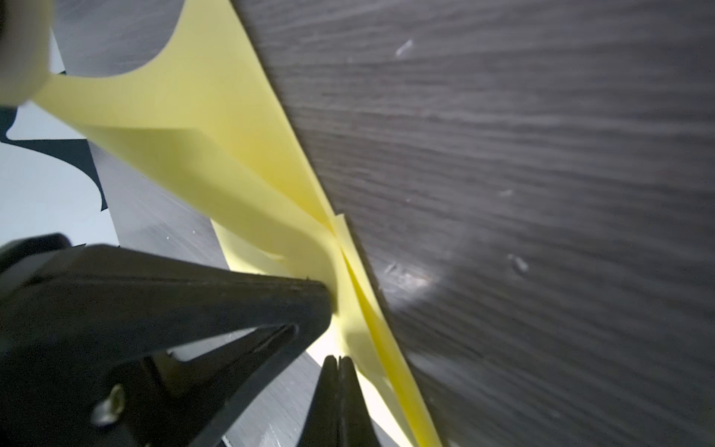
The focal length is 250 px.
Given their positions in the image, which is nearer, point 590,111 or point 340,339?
point 590,111

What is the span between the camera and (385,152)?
68 mm

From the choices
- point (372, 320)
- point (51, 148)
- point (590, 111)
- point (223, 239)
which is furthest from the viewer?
point (51, 148)

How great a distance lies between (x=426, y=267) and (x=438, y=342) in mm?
22

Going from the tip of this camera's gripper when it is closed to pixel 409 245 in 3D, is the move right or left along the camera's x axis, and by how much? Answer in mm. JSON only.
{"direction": "right", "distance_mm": 20}

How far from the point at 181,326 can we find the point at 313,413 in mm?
42

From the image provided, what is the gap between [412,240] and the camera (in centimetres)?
7.1

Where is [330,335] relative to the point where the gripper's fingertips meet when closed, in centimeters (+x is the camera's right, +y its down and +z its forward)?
(-0.4, -0.6, 1.3)

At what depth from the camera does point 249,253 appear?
12.5cm

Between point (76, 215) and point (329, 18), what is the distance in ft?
1.880

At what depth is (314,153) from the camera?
8.4 centimetres

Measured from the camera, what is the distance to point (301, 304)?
0.299ft

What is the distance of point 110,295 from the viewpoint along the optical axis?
0.061 meters

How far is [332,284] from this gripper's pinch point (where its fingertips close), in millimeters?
29

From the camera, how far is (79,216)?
1.403ft

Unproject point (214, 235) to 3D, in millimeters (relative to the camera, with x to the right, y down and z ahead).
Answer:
(-78, 6, 154)

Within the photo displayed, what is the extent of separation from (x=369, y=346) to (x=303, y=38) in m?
0.097

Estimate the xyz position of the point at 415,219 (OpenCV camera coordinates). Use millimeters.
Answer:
(20, -1, 68)

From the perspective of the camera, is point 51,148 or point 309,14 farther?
point 51,148

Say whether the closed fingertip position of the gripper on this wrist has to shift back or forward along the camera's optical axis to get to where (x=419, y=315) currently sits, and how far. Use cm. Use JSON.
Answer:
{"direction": "back", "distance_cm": 1.8}

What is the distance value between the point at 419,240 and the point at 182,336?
69mm

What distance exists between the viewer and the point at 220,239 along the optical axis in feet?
0.466

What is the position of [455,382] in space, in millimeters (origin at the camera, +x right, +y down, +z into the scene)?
(34, 44, 74)

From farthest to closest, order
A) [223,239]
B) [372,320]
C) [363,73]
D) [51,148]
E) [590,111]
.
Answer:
1. [51,148]
2. [223,239]
3. [372,320]
4. [363,73]
5. [590,111]

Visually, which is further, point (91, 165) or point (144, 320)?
point (91, 165)

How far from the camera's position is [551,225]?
50 millimetres

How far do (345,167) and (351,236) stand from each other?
0.071 feet
